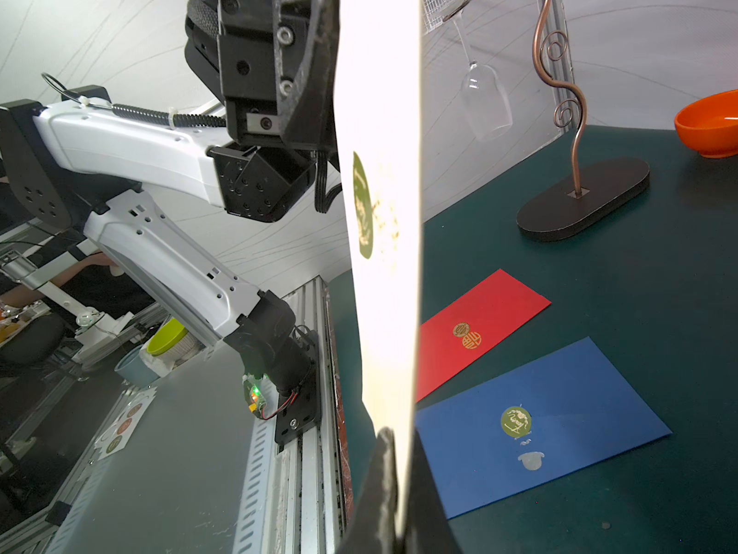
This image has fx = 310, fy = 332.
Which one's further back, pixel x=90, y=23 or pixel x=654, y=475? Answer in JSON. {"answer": "pixel x=90, y=23"}
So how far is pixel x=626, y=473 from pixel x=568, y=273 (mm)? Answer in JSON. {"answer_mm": 244}
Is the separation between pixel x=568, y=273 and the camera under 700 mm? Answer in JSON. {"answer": true}
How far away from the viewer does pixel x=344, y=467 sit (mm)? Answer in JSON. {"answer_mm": 367}
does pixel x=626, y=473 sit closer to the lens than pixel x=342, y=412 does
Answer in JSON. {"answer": true}
